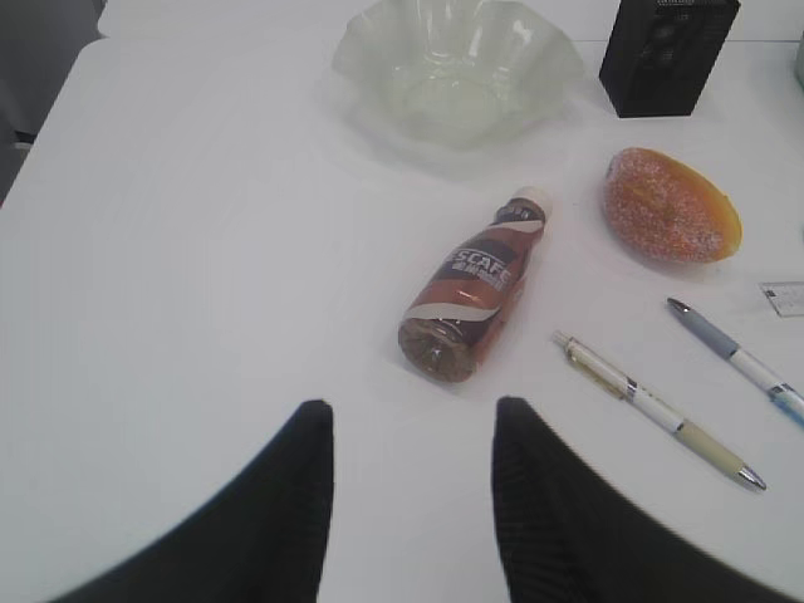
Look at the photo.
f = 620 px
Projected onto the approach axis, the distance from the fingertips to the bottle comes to 0.26 m.
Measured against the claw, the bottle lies right.
